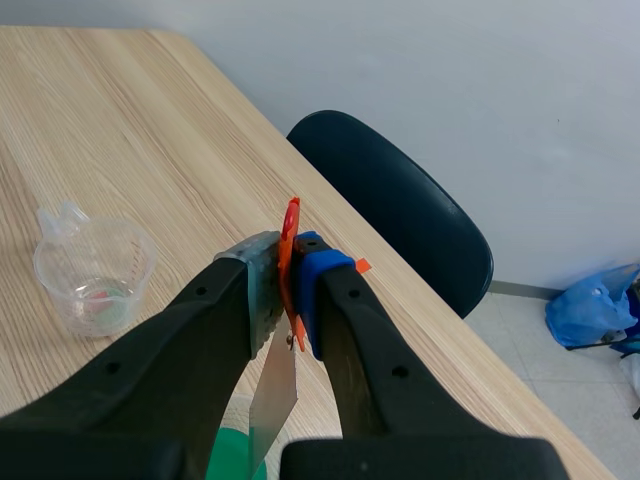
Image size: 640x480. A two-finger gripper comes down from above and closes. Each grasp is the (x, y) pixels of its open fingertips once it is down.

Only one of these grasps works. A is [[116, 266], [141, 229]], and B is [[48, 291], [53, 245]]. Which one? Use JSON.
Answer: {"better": "A", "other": "too_narrow"}

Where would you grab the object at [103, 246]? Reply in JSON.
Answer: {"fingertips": [[125, 265], [164, 261]]}

